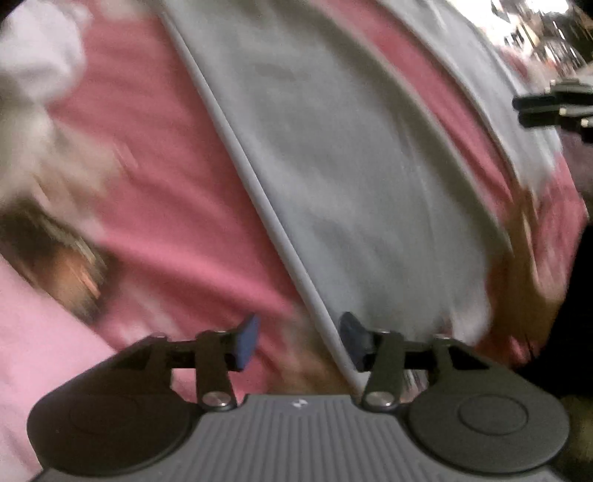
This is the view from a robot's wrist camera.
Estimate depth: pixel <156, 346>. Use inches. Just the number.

3

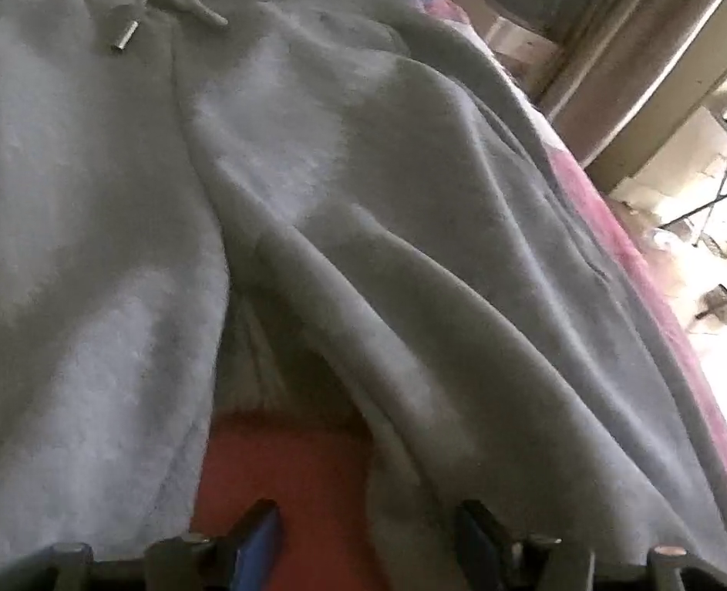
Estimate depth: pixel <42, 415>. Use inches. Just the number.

5

